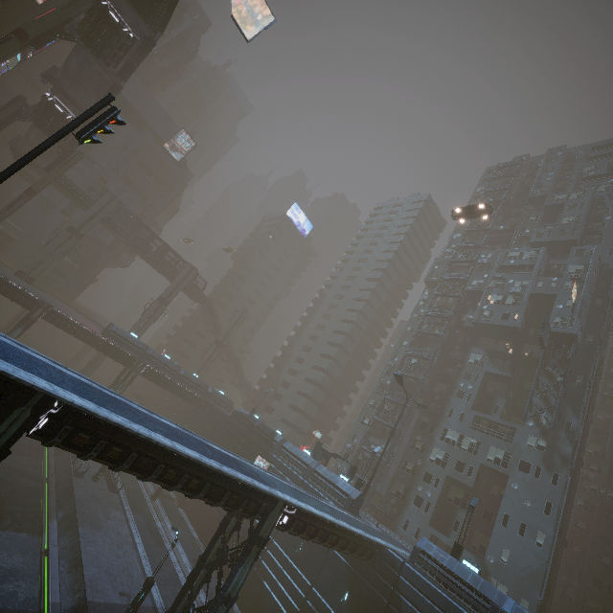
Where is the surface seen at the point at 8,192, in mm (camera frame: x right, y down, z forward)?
(-51896, -19909, 53312)

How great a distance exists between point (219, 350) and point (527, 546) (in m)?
53.6

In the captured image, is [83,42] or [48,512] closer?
[48,512]

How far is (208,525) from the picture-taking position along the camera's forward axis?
3606 cm

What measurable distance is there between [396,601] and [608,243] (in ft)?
174

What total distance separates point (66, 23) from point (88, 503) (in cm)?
4703

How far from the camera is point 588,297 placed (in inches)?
1553

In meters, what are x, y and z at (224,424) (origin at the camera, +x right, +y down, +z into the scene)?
(-12.17, 17.58, 45.56)

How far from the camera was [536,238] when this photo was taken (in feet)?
165

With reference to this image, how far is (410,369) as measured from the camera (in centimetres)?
4828

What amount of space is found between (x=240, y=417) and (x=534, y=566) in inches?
1424

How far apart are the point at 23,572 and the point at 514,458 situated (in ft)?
147

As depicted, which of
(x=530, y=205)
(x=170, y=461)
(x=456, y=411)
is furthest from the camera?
(x=530, y=205)

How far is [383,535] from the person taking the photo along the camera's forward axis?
93.0 ft

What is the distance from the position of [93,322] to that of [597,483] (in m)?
86.7

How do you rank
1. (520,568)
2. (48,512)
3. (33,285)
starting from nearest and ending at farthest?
(48,512), (520,568), (33,285)

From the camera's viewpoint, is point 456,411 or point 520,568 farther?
point 456,411

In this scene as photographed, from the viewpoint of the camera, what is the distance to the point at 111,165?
60.5 m

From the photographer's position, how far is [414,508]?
37562 millimetres

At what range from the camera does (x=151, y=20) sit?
93.4ft

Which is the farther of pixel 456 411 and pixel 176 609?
pixel 456 411

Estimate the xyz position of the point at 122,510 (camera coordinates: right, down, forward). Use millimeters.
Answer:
(-18686, 20725, 31062)

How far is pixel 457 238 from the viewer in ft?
208
